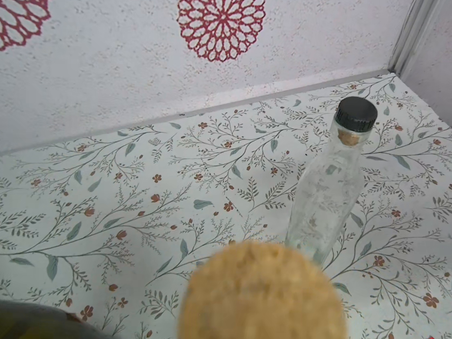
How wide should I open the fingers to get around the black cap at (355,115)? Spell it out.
three centimetres
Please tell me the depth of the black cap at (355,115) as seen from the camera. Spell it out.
twenty-one centimetres
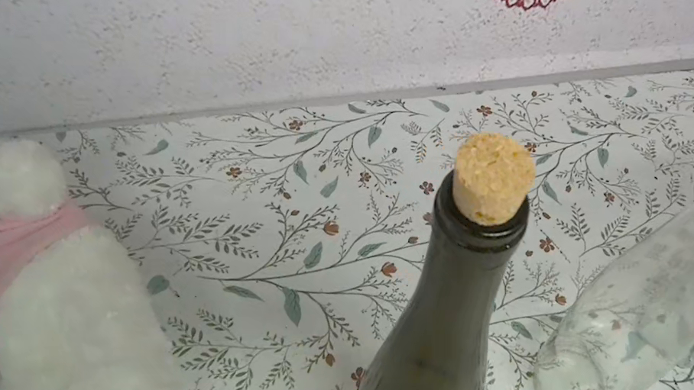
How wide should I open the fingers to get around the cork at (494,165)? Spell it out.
two centimetres
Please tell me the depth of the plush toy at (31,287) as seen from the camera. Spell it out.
thirty-five centimetres
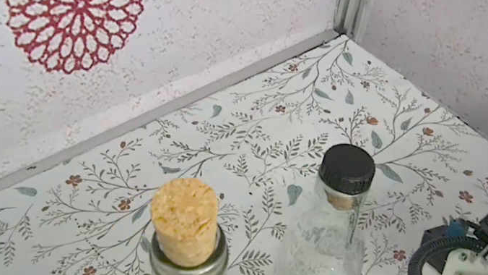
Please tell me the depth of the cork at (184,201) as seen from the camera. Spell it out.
sixteen centimetres
